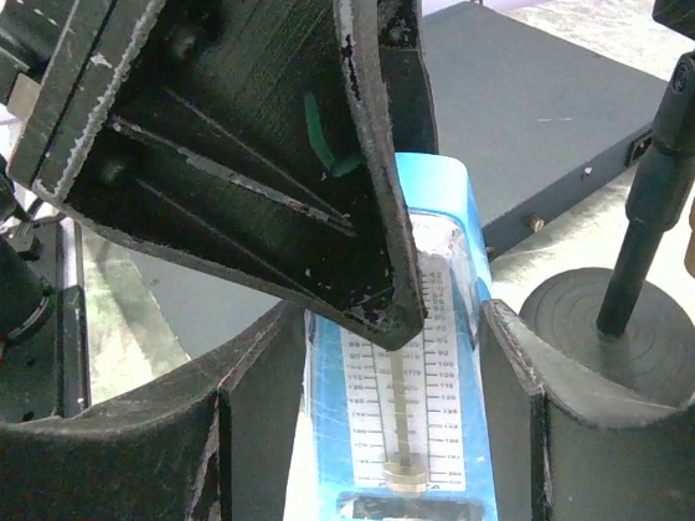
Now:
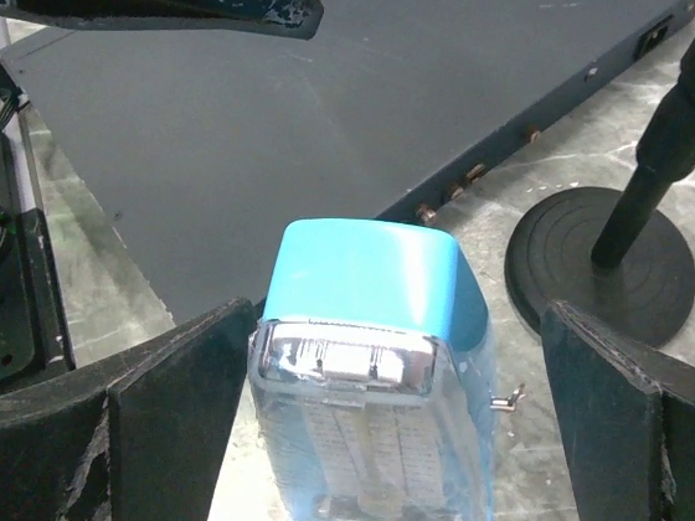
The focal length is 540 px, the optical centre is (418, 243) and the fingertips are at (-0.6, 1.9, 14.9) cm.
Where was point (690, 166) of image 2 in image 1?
[674, 215]
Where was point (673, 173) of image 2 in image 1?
[660, 222]
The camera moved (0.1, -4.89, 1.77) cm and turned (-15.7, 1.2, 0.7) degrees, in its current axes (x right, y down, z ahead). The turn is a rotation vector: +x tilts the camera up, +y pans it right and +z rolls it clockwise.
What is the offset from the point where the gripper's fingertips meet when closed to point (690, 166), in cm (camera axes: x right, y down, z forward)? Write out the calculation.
In image 1: (674, 215)
Lens distortion: small
With the camera's turn undone = (674, 215) rotated by (15.7, -1.2, -0.7) degrees = (672, 58)
Shift in y = 58 - 166 = -108 px
Pixels from centre = 58 - 243 = -185 px
Depth = (focal length * move down - pixels from centre * move ahead) / shift = (540 * (-4.89) - (-185) * 1.77) / (-108) = (-2640.6 - (-327.45)) / (-108) = -2313.15 / (-108) = 21.4 cm
Right of the camera = (x - centre x) * depth / focal length = (690 - 418) * 21.4 / 540 = 10.8 cm
Down from the camera = (y - centre y) * depth / focal length = (166 - 243) * 21.4 / 540 = -3.1 cm
Offset = (right, down, depth) - fingertips = (10.8, -3.1, 21.4) - (-0.6, 1.9, 14.9) = (11.4, -5.0, 6.5) cm
Between the fingers? no
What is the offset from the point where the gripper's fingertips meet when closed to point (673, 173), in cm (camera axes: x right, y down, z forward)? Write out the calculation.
In image 1: (660, 222)
Lens distortion: small
With the camera's turn undone = (660, 222) rotated by (15.7, -1.2, -0.7) degrees = (657, 66)
Shift in y = 66 - 173 = -107 px
Pixels from centre = 66 - 243 = -177 px
Depth = (focal length * move down - pixels from centre * move ahead) / shift = (540 * (-4.89) - (-177) * 1.77) / (-107) = (-2640.6 - (-313.29)) / (-107) = -2327.31 / (-107) = 21.8 cm
Right of the camera = (x - centre x) * depth / focal length = (673 - 418) * 21.8 / 540 = 10.3 cm
Down from the camera = (y - centre y) * depth / focal length = (173 - 243) * 21.8 / 540 = -2.8 cm
Offset = (right, down, depth) - fingertips = (10.3, -2.8, 21.8) - (-0.6, 1.9, 14.9) = (10.9, -4.7, 6.9) cm
Between the fingers? no
